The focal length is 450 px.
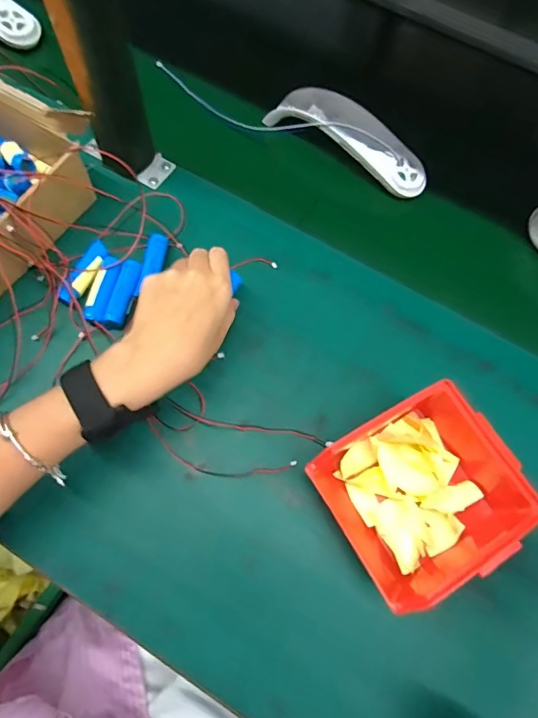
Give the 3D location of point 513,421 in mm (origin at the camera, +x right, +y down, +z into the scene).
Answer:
(235, 60, 431)

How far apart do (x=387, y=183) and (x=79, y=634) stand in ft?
1.80

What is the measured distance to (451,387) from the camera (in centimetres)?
35.2

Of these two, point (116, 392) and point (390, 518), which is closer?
point (116, 392)

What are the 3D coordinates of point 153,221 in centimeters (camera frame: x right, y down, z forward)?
(-11.3, -13.5, 43.9)

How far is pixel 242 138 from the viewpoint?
0.57 meters

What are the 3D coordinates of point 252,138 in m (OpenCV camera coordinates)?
(-0.021, -0.278, 0.566)

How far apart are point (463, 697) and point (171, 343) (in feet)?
1.32

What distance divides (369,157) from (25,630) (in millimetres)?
627

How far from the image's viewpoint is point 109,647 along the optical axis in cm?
41.2

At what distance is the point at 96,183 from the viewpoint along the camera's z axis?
503mm

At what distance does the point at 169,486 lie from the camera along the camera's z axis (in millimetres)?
378

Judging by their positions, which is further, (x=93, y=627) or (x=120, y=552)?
(x=93, y=627)

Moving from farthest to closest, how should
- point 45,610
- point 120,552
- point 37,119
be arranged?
1. point 45,610
2. point 37,119
3. point 120,552

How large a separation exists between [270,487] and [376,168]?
0.35 m

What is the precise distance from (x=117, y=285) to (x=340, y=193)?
12.13 inches

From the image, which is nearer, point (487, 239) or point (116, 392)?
point (116, 392)

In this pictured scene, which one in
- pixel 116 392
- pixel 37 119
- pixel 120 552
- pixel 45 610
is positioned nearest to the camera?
pixel 116 392

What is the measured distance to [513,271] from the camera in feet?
1.72

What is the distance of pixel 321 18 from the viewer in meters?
1.12

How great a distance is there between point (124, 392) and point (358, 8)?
1199mm

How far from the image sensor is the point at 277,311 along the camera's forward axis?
1.447 ft

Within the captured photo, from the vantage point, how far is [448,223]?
21.08 inches
